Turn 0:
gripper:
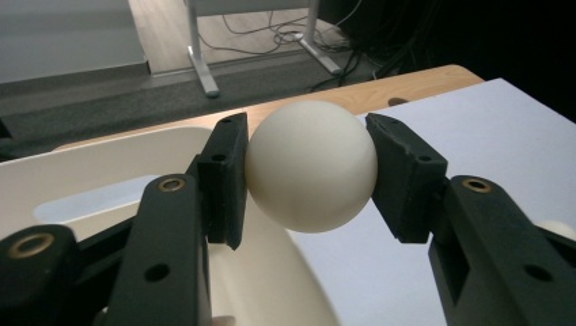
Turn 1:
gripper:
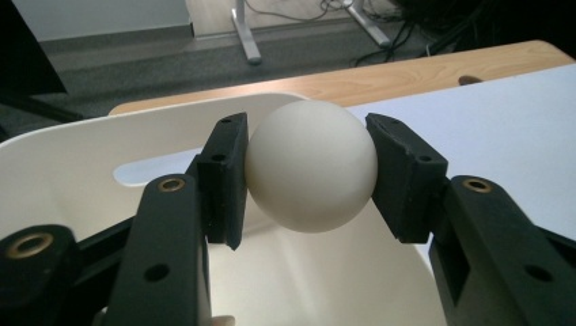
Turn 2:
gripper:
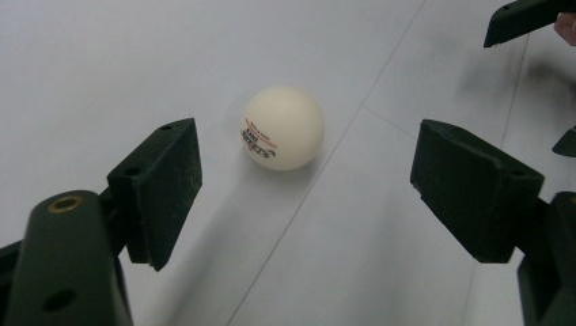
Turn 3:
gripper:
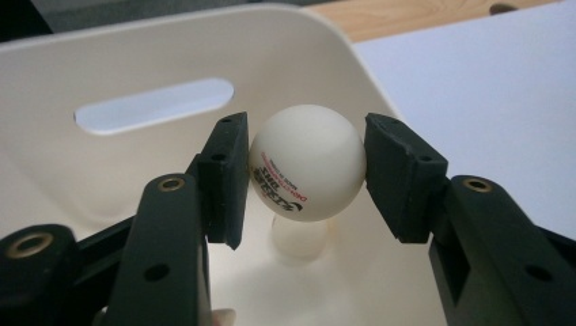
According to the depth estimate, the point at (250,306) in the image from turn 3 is 205 millimetres from the camera.
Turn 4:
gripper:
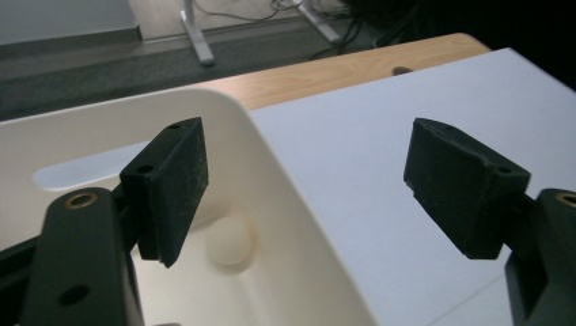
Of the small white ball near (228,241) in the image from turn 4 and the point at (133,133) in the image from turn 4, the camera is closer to the point at (133,133) in the image from turn 4.
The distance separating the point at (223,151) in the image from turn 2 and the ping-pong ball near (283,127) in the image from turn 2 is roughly 44 millimetres.
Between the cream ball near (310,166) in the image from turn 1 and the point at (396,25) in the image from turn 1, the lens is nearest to the cream ball near (310,166) in the image from turn 1.
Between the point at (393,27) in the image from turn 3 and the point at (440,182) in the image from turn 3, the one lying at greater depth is the point at (393,27) in the image from turn 3.
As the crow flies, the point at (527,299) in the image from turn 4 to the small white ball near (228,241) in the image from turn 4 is 232 millimetres.
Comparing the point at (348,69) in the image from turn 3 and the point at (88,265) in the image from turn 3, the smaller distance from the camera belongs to the point at (88,265) in the image from turn 3.
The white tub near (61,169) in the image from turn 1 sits 168 millimetres from the camera.
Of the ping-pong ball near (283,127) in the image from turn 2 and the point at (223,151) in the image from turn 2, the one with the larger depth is the point at (223,151) in the image from turn 2.
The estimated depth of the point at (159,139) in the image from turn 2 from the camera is 89 millimetres.
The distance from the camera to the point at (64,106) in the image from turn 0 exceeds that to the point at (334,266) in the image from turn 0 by 1148 millimetres.
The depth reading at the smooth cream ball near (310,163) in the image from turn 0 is 90 millimetres.
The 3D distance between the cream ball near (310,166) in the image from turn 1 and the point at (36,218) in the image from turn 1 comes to 177 millimetres.
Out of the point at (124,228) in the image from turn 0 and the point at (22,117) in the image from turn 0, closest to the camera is the point at (124,228) in the image from turn 0.
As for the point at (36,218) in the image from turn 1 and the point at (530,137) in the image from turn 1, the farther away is the point at (530,137) in the image from turn 1.
